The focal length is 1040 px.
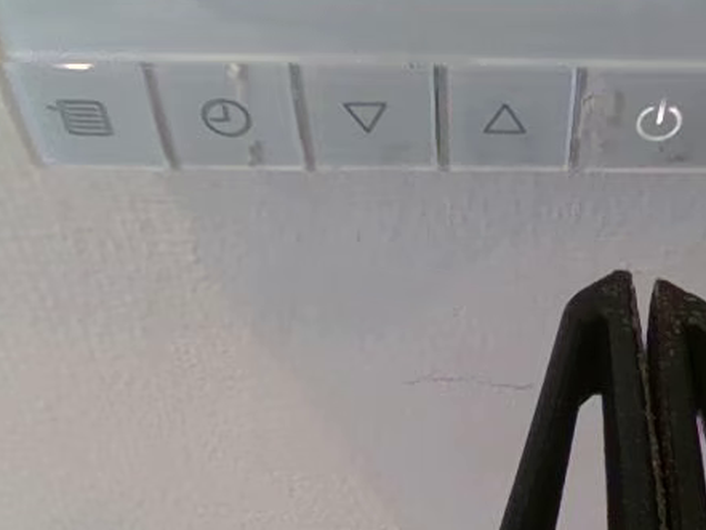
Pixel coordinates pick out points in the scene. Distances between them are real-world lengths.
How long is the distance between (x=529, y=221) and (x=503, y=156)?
0.094 ft

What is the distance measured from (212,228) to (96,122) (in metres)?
0.035

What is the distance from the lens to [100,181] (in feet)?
0.502

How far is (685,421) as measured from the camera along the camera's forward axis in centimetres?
9.9

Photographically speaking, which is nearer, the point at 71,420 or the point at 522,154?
the point at 522,154

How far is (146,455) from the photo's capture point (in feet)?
0.629

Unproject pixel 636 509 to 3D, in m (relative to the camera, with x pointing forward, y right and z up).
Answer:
(0.091, 0.026, -0.022)

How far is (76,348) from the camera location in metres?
0.175

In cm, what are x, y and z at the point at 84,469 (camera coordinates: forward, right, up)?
(19.5, -4.7, -3.7)

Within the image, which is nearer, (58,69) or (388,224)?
(58,69)

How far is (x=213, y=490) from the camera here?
19.7 cm

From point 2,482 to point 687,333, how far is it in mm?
135

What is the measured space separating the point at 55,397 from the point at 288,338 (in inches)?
1.62

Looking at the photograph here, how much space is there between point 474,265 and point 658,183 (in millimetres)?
31

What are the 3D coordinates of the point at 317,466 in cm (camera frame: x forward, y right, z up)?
(19.2, -0.6, -3.7)

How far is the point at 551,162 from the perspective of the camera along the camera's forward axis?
0.126m

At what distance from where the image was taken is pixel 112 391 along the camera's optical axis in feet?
0.595

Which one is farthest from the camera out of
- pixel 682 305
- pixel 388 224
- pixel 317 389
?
pixel 317 389

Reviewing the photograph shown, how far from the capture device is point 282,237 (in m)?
0.158

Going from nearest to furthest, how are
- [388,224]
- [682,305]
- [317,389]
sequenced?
[682,305]
[388,224]
[317,389]

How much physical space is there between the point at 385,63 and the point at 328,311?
5.8 centimetres

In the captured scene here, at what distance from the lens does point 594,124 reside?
12.1cm
